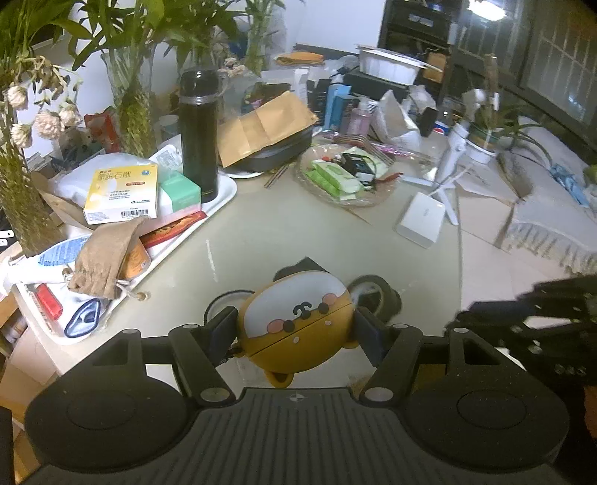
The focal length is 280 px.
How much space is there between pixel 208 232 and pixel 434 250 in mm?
411

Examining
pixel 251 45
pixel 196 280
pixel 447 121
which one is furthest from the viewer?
pixel 447 121

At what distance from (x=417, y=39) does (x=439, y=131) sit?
51.1 centimetres

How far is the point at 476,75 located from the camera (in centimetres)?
130.5

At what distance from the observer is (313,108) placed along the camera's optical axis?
2.444 feet

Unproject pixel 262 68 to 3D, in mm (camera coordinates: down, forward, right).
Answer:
(-542, 704, -100)

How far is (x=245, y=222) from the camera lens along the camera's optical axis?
47.1cm

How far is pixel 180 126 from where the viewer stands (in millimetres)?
396

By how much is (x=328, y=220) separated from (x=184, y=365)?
17.74 inches

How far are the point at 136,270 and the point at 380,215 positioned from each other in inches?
17.52

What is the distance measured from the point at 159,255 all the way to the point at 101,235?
0.305ft

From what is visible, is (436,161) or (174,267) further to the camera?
(436,161)

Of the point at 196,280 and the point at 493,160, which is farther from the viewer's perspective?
the point at 493,160

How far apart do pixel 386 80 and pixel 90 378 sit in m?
0.98

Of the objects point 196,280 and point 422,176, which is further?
point 422,176

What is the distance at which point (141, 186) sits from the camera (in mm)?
353

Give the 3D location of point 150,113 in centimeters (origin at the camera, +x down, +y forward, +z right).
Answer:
(-25.0, 41.8, -26.9)

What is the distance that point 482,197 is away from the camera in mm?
1119

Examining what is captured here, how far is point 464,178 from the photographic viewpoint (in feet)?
3.78

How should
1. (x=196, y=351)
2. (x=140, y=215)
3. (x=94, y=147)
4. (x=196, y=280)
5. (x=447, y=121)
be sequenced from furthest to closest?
(x=447, y=121) > (x=94, y=147) > (x=196, y=280) > (x=140, y=215) > (x=196, y=351)

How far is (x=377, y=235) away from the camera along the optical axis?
1.605ft

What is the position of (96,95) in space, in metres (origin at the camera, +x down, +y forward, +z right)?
(-0.482, 0.601, -0.627)

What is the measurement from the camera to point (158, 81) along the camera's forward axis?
78.8 cm
